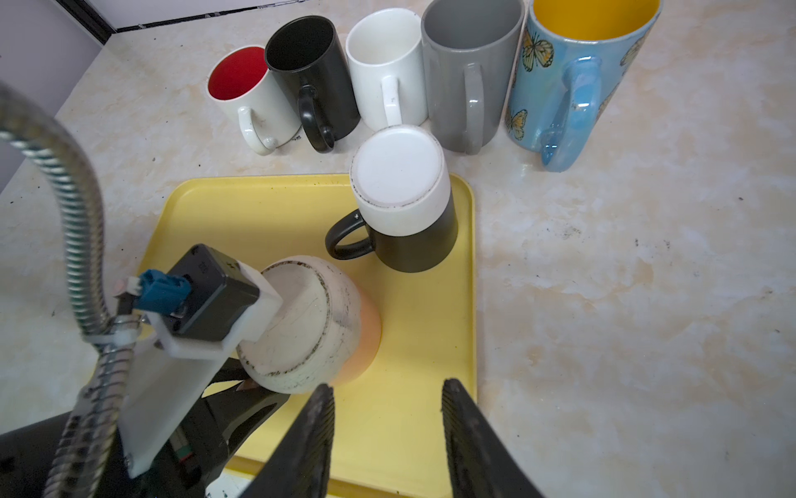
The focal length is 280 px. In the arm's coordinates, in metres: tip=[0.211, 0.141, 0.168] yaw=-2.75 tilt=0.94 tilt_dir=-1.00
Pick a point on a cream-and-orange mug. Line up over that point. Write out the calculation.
Cream-and-orange mug: at (310, 318)
Spot straight below the gripper: (427, 387)
Offset right in the picture ≈ -0.060 m
Offset up in the picture ≈ 0.037 m
Picture right, in the arm's axes = (cos(yaw), sin(yaw)) = (cos(-2.75), sin(-2.75)) = (-0.924, -0.382)
Picture up, in the arm's axes = (-sin(yaw), cos(yaw)) = (0.382, -0.924)
Move = offset right * picture right + offset up * picture up = -0.060 * (-0.924, -0.382) + 0.037 * (0.382, -0.924) = (0.070, -0.011) m
Goal = tip + move = (0.211, 0.141) + (0.070, -0.011) = (0.281, 0.130) m
Distance to move = sqrt(0.070^2 + (-0.011)^2) = 0.071 m
Lined up before the move (within 0.02 m)? 0.071 >= 0.02, so no
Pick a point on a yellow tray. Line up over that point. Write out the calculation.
Yellow tray: at (258, 202)
Spot straight below the gripper: (427, 387)
Offset right in the picture ≈ -0.191 m
Offset up in the picture ≈ 0.189 m
Picture right, in the arm's axes = (cos(yaw), sin(yaw)) = (cos(-2.75), sin(-2.75)) = (-0.924, -0.382)
Picture up, in the arm's axes = (-sin(yaw), cos(yaw)) = (0.382, -0.924)
Move = offset right * picture right + offset up * picture up = -0.191 * (-0.924, -0.382) + 0.189 * (0.382, -0.924) = (0.249, -0.102) m
Goal = tip + move = (0.211, 0.141) + (0.249, -0.102) = (0.460, 0.039) m
Distance to move = sqrt(0.249^2 + (-0.102)^2) = 0.269 m
Lined up before the move (within 0.02 m)? 0.269 >= 0.02, so no
